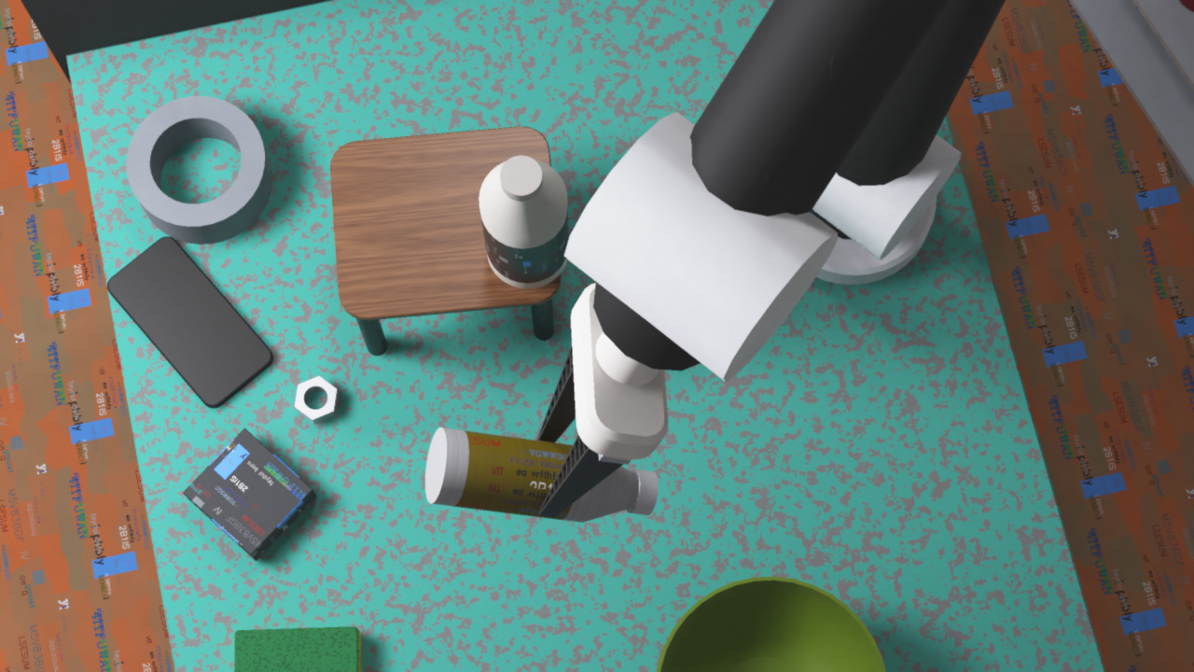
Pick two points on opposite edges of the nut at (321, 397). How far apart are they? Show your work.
Real size: about 3.6 cm
Edges: (295, 408), (337, 391)
Apparent size = sqrt((337 - 295)^2 + (408 - 391)^2) = 45 px
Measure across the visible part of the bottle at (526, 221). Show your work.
Real size: about 6.2 cm
Edges: (482, 223), (567, 220)
Apparent size = sqrt((567 - 482)^2 + (223 - 220)^2) = 85 px
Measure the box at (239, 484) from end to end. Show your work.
Real size: about 8.2 cm
Edges: (213, 460), (287, 528)
Apparent size = sqrt((287 - 213)^2 + (528 - 460)^2) = 100 px
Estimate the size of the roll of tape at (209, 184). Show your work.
Real size: about 12.4 cm
Edges: (162, 105), (239, 233)
Apparent size = sqrt((239 - 162)^2 + (233 - 105)^2) = 149 px
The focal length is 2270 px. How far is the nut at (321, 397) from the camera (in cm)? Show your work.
Distance from the camera = focal length * real size / apparent size = 2270 * 3.6 / 45 = 181.6 cm
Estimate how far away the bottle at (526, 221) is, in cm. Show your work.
Distance from the camera = focal length * real size / apparent size = 2270 * 6.2 / 85 = 165.6 cm
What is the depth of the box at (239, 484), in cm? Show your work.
Distance from the camera = focal length * real size / apparent size = 2270 * 8.2 / 100 = 186.1 cm
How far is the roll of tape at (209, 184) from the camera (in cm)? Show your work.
Distance from the camera = focal length * real size / apparent size = 2270 * 12.4 / 149 = 188.9 cm
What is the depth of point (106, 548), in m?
2.569
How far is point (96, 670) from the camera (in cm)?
253.2
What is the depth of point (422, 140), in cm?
179.5
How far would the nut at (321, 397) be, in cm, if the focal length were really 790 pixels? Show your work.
Distance from the camera = focal length * real size / apparent size = 790 * 3.6 / 45 = 63.2 cm
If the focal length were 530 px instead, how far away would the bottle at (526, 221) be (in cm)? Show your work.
Distance from the camera = focal length * real size / apparent size = 530 * 6.2 / 85 = 38.7 cm
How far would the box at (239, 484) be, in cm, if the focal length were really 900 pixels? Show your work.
Distance from the camera = focal length * real size / apparent size = 900 * 8.2 / 100 = 73.8 cm
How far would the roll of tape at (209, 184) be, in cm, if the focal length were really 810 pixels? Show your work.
Distance from the camera = focal length * real size / apparent size = 810 * 12.4 / 149 = 67.4 cm
